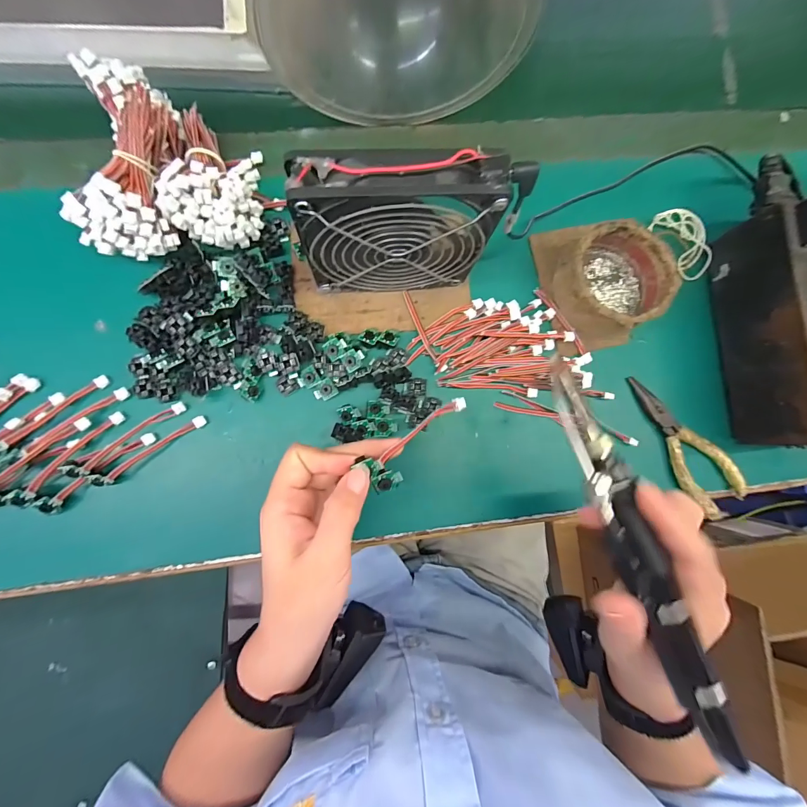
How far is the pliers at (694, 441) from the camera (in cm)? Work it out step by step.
Edges: (633, 377), (740, 499)
Real size parallel to the image plane: about 13.6 cm
Size in the image = sqrt((740 - 633)^2 + (499 - 377)^2) = 162 px
Focal length: about 370 px
Distance = focal length * real size / size in the image = 370 * 13.6 / 162 = 31.1 cm
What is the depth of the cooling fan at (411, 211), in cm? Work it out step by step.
Edges: (286, 191), (534, 188)
Real size parallel to the image plane: about 16.3 cm
Size in the image = sqrt((534 - 286)^2 + (191 - 188)^2) = 248 px
Distance = focal length * real size / size in the image = 370 * 16.3 / 248 = 24.3 cm
